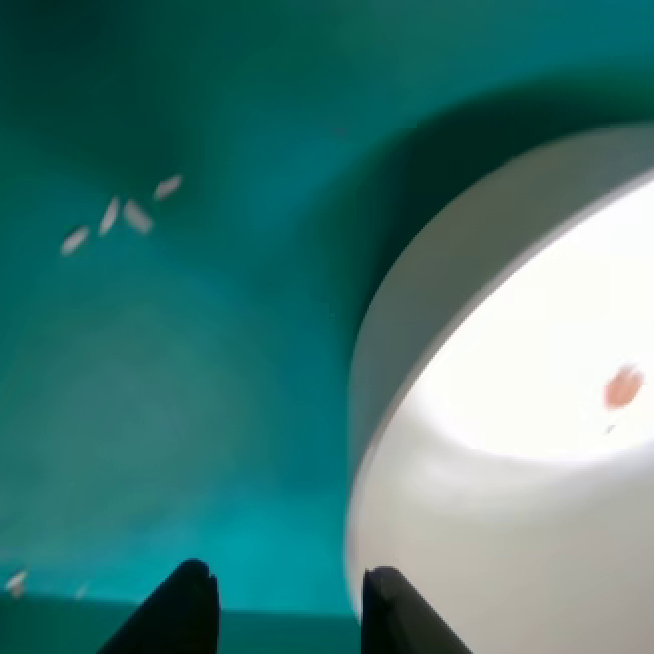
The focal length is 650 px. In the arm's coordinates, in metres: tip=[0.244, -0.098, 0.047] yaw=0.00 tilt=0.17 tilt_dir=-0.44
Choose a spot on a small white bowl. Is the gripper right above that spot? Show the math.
Small white bowl: at (642, 362)
Where the gripper would land: (250, 399)
Gap right in the image: about 0.088 m
Gap up in the image: about 0.004 m
Image right, in the arm's axes = (cos(yaw), sin(yaw)) = (cos(0.00), sin(0.00)) = (1.000, 0.000)
Image up, in the arm's axes = (-sin(yaw), cos(yaw)) = (0.000, 1.000)
Move = gap right * image right + gap up * image up = 0.088 * (1.000, 0.000) + 0.004 * (0.000, 1.000) = (0.088, 0.004) m
Goal = tip + move = (0.244, -0.098) + (0.088, 0.004) = (0.332, -0.094) m
Distance to move = sqrt(0.088^2 + 0.004^2) = 0.088 m
Lined up (within 0.02 m)? 0.088 >= 0.02, so no
